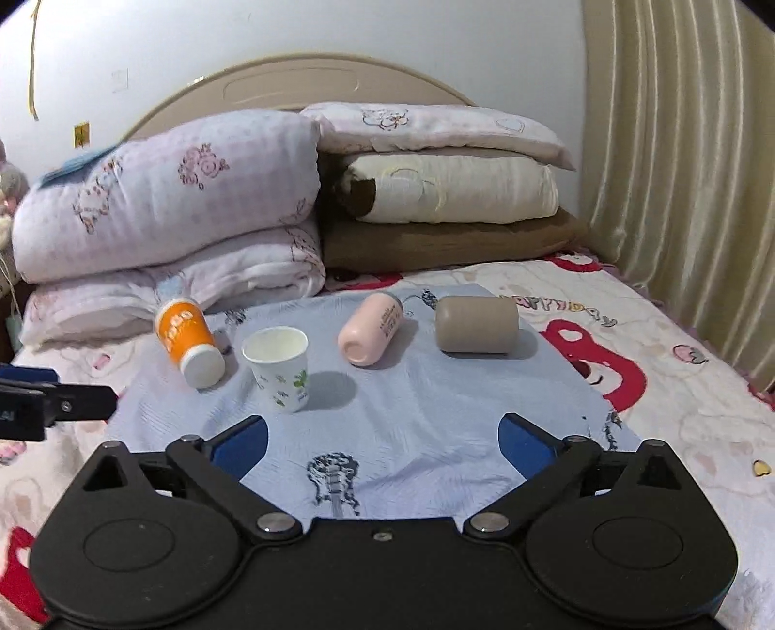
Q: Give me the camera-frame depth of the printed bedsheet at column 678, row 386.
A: Approximately 43.2 centimeters.
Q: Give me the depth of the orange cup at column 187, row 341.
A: Approximately 41.8 centimeters.
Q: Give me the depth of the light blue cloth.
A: Approximately 39.3 centimeters.
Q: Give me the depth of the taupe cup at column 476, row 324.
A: Approximately 45.0 centimeters.
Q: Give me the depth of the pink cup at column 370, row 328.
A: Approximately 45.0 centimeters.
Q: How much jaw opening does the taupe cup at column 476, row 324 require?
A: About 7.6 centimeters across.
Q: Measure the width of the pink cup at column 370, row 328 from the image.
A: Roughly 6.4 centimeters.
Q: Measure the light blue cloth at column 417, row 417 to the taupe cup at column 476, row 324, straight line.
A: Just about 14.4 centimeters.
